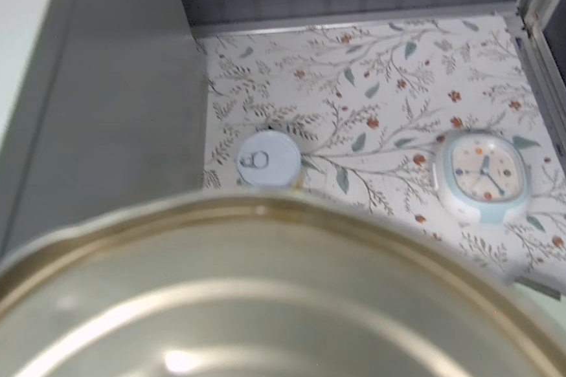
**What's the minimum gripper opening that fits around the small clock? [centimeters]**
Roughly 10 cm

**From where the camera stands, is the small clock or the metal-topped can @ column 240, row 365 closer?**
The metal-topped can

